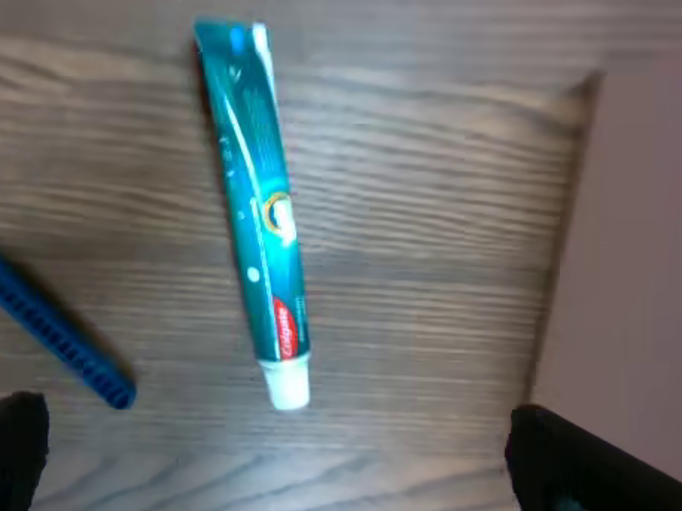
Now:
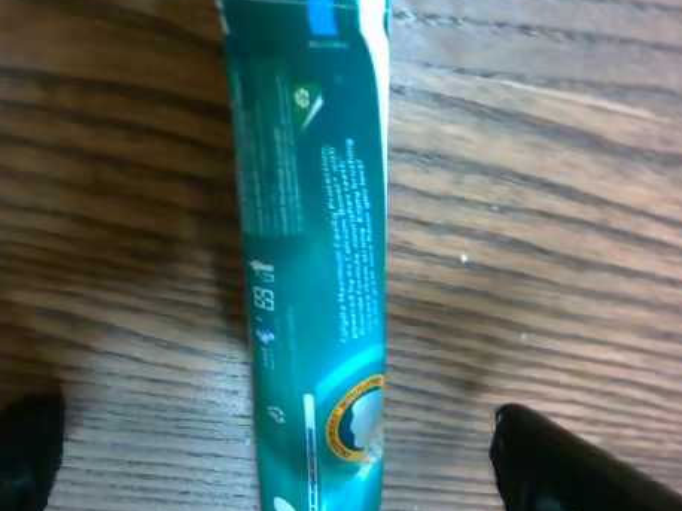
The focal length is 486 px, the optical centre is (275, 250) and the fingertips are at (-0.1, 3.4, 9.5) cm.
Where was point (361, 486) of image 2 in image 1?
[286, 251]
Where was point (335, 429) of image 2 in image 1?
[267, 215]
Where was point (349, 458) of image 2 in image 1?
[276, 232]
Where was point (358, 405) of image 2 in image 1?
[276, 205]
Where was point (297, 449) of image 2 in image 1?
[252, 232]
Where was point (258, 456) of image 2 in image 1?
[236, 250]
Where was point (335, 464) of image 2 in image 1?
[270, 233]
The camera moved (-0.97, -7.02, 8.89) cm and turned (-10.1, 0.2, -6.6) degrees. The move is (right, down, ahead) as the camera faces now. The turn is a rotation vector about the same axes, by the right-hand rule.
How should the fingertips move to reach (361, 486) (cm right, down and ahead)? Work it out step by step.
Match in image 1: (286, 251)
Lens distortion: small
With the camera's turn undone = (286, 251) rotated by (10.1, -0.2, 6.6) degrees = (289, 166)
Disparity in y = 166 - 486 = -320 px
Pixels from centre = 166 - 250 = -84 px
Depth = (focal length · move down - pixels from centre · move ahead) / disparity = (486 · (-7.02) - (-84) · 8.89) / (-320) = (-3411.72 - (-746.76)) / (-320) = -2664.96 / (-320) = 8.3 cm
Right of the camera = (x - centre x) · depth / focal length = (361 - 275) · 8.3 / 486 = 1.5 cm
Down from the camera = (y - centre y) · depth / focal length = (486 - 250) · 8.3 / 486 = 4.0 cm
From the fingertips = (right, down, depth) - fingertips = (1.5, 4.0, 8.3) - (-0.1, 3.4, 9.5) = (1.6, 0.6, -1.2) cm
Between the fingers? yes
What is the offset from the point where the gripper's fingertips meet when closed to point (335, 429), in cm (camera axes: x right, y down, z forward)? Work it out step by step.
Match in image 1: (267, 215)
Lens distortion: small
With the camera's turn undone = (267, 215) rotated by (10.1, -0.2, 6.6) degrees = (274, 126)
Disparity in y = 126 - 429 = -303 px
Pixels from centre = 126 - 250 = -124 px
Depth = (focal length · move down - pixels from centre · move ahead) / disparity = (486 · (-7.02) - (-124) · 8.89) / (-303) = (-3411.72 - (-1102.36)) / (-303) = -2309.36 / (-303) = 7.6 cm
Right of the camera = (x - centre x) · depth / focal length = (335 - 275) · 7.6 / 486 = 0.9 cm
Down from the camera = (y - centre y) · depth / focal length = (429 - 250) · 7.6 / 486 = 2.8 cm
From the fingertips = (right, down, depth) - fingertips = (0.9, 2.8, 7.6) - (-0.1, 3.4, 9.5) = (1.0, -0.6, -1.9) cm
Between the fingers? maybe
